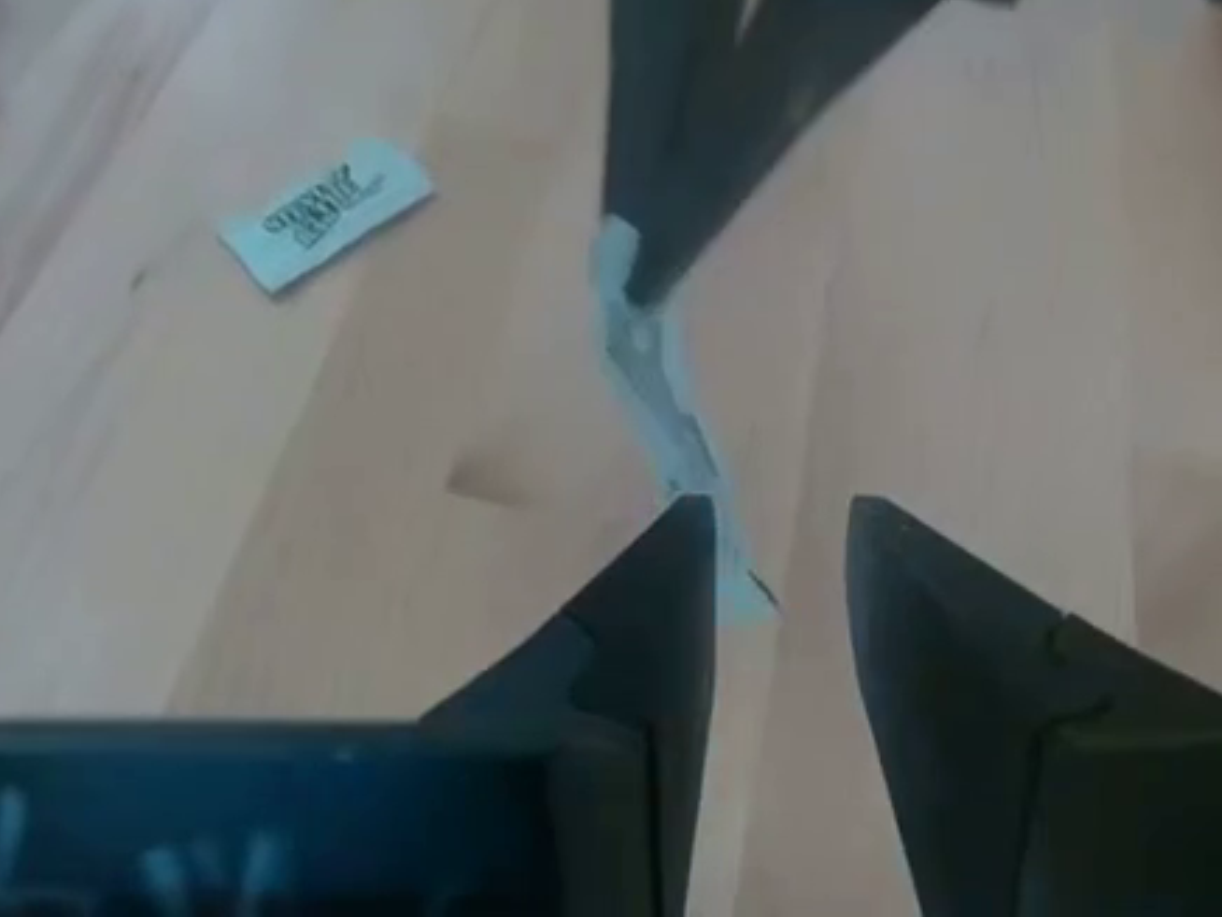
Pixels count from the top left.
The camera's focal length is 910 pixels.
Let me know the length of the pale green packet at (362, 192).
[A] 0.061 m
[B] 0.033 m
A
Looking at this photo, what's the depth of the pale green packet at (362, 192)?
[A] 0.612 m
[B] 2.839 m
[C] 0.284 m
[D] 1.318 m
C
